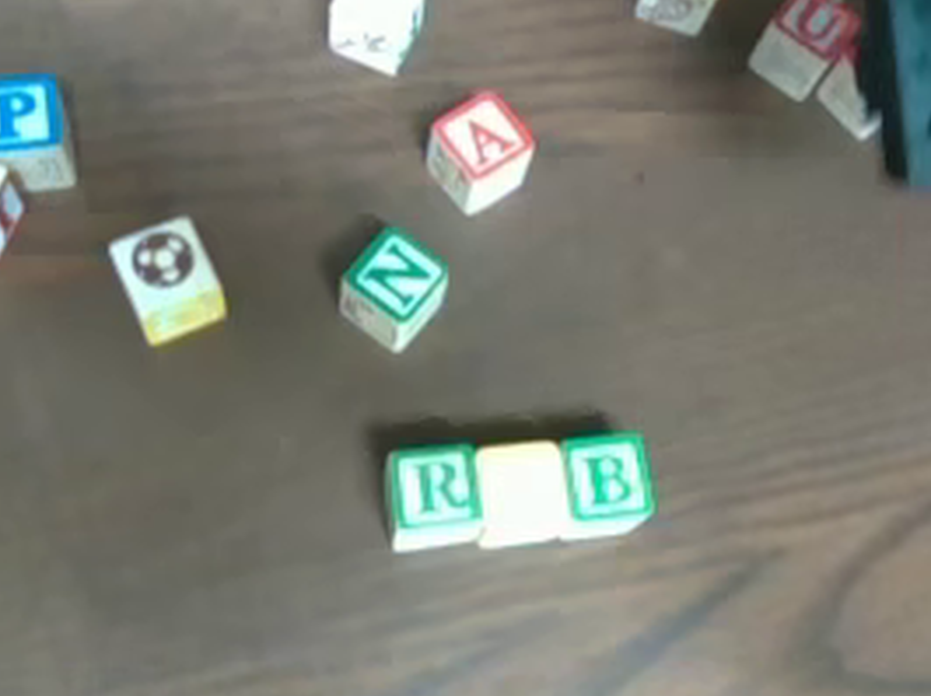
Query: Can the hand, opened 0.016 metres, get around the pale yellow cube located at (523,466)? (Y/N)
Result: N
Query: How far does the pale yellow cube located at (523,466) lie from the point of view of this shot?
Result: 0.397 metres
